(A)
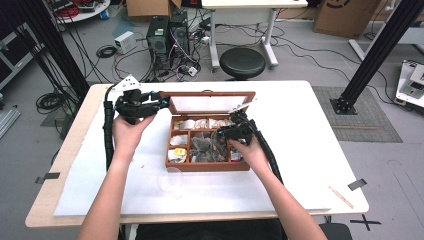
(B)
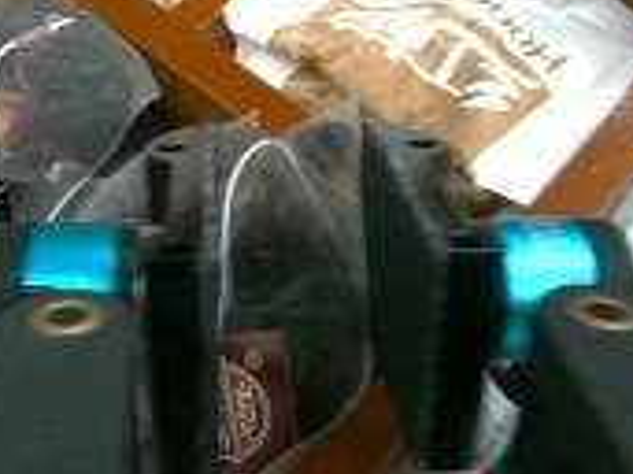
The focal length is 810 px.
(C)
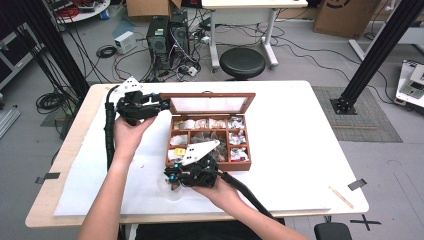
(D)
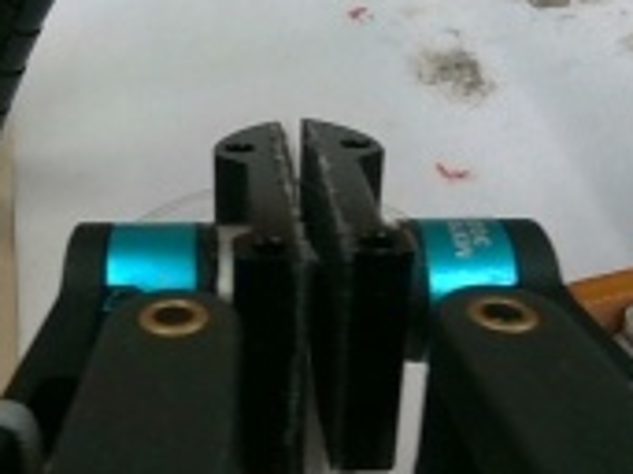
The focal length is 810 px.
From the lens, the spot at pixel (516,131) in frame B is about 118 mm away.
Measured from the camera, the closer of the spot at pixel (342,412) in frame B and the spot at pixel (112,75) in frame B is the spot at pixel (342,412) in frame B.
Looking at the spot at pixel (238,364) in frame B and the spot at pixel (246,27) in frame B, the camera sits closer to the spot at pixel (238,364) in frame B.
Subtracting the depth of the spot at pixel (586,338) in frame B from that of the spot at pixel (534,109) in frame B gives 51 mm.
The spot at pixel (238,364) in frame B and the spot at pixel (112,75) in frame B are 54 mm apart.
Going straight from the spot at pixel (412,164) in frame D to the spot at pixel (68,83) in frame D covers 136 mm.
